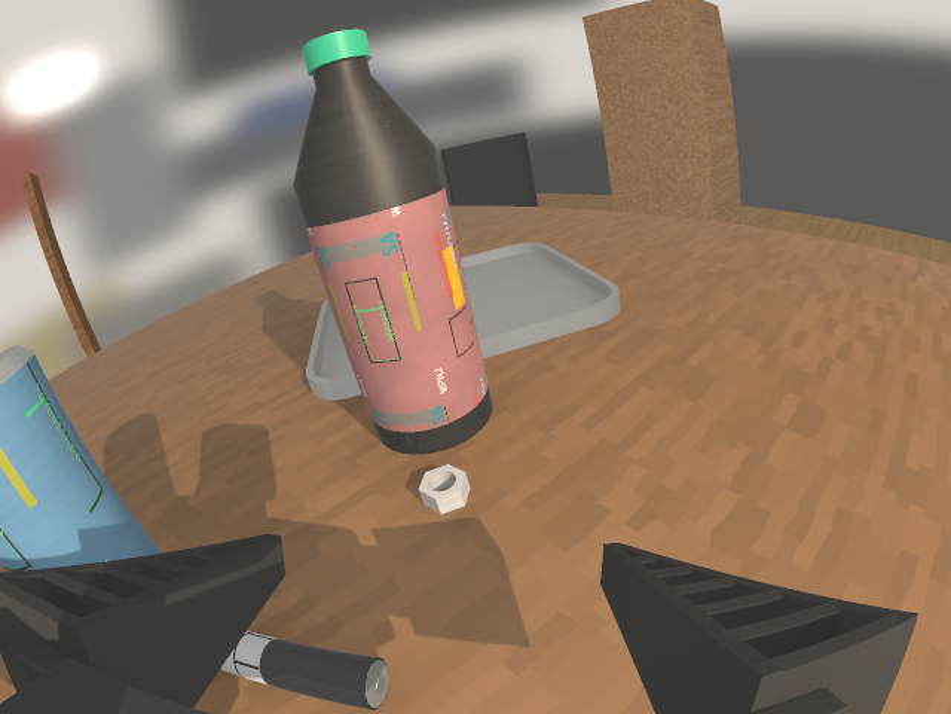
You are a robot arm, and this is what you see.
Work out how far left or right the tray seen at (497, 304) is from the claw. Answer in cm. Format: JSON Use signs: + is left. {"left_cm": -3}
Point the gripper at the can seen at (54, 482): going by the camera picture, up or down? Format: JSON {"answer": "up"}
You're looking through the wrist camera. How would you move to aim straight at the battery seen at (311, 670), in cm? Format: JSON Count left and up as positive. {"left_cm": 4, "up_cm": -4}
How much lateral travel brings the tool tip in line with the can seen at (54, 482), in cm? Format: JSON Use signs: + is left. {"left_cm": 11}
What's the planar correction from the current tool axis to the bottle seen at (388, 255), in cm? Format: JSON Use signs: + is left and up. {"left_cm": 3, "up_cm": 10}
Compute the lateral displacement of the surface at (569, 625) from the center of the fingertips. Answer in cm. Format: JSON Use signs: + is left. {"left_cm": -4}
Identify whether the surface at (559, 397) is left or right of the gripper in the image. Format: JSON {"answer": "right"}
